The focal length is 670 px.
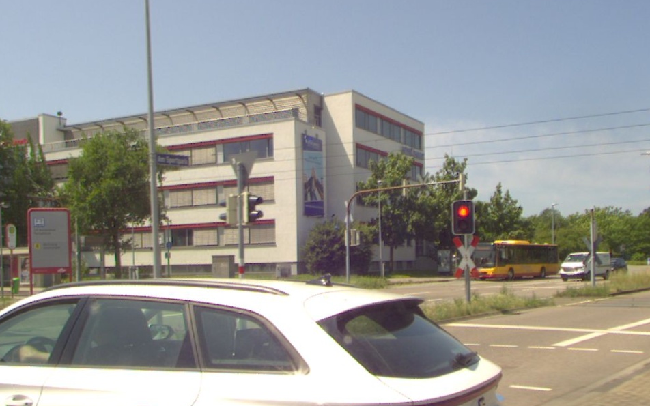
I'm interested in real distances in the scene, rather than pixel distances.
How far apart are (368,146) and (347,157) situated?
10.4 ft

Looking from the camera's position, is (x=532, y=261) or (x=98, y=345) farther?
(x=532, y=261)

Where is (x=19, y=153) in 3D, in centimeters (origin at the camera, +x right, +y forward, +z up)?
(-2692, 5868, 421)

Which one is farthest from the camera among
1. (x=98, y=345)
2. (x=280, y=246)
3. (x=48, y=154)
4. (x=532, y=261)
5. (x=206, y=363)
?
(x=48, y=154)

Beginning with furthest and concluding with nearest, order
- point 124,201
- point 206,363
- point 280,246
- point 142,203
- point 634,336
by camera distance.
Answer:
point 280,246, point 124,201, point 142,203, point 634,336, point 206,363

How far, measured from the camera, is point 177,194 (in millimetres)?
55792

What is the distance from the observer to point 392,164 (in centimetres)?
5478

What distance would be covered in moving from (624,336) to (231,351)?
42.7 ft

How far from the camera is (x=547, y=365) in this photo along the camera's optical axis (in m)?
10.4

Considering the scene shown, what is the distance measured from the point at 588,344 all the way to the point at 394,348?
11.2 m

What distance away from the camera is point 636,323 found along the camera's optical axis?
1673 centimetres

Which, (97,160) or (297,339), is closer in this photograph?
(297,339)

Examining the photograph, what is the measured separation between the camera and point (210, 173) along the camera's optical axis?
54349mm

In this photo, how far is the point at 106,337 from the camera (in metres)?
3.42

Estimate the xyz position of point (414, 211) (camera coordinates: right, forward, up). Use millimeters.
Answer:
(6817, 52190, -712)

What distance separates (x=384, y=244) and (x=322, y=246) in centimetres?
1317

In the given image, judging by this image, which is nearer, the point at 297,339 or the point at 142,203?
the point at 297,339

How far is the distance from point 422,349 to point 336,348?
1.21 ft

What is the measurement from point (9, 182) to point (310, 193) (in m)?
25.6

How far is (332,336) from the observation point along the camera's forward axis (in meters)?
2.89

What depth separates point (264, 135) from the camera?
2065 inches

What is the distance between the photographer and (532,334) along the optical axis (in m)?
14.5

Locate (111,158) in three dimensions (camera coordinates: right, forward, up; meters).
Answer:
(-13.84, 43.30, 2.72)
